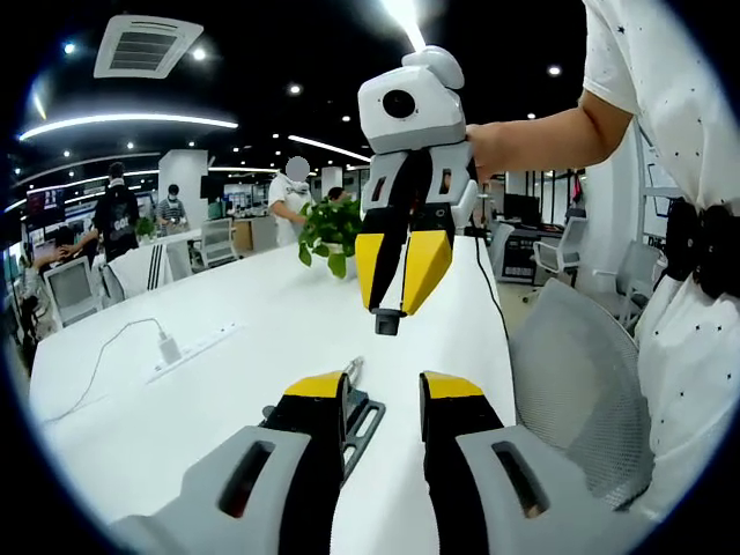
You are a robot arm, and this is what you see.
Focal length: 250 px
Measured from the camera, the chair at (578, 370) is 9 inches away.
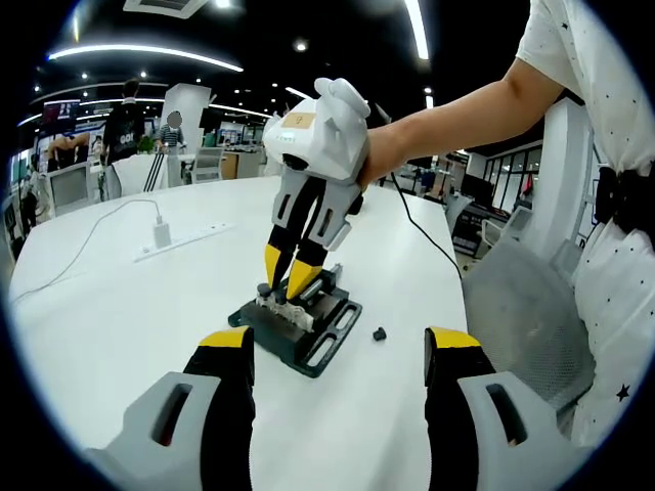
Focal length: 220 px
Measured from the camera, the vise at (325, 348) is 9 inches away.
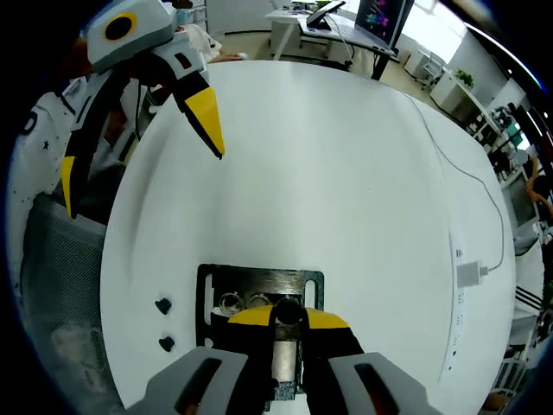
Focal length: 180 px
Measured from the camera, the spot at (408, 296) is 8 inches away.
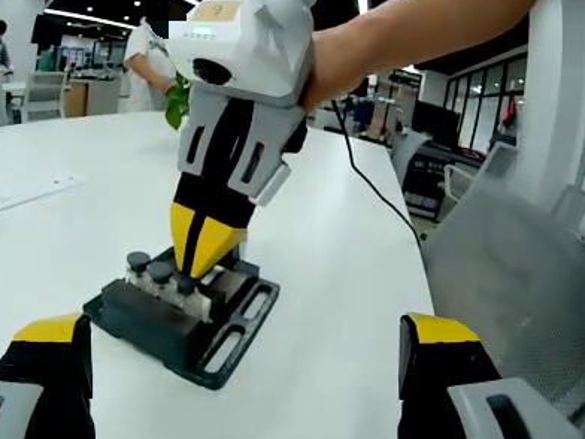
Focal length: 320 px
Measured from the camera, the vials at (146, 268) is 9 inches away.
